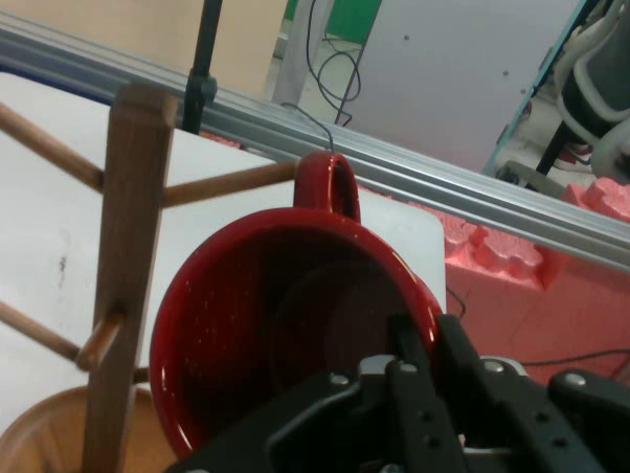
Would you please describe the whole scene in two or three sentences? A glossy red mug with its open end facing the camera is near a wooden post with round pegs, and black gripper fingers reach in from the bottom right. Below them are a white tabletop and a round, light brown wooden item at the lower left. A metal rail runs across the background, with pinkish-red molded material, dark cables and a grey panel around it.
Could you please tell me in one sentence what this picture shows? A black robotic gripper is at the rim of a shiny red mug, next to a wooden rack with pegs above a white surface.
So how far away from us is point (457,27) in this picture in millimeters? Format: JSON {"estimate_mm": 1051}
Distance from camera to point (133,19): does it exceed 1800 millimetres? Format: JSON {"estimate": false}
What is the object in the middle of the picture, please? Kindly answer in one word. Mug
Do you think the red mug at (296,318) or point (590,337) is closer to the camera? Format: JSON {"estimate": "red mug at (296,318)"}
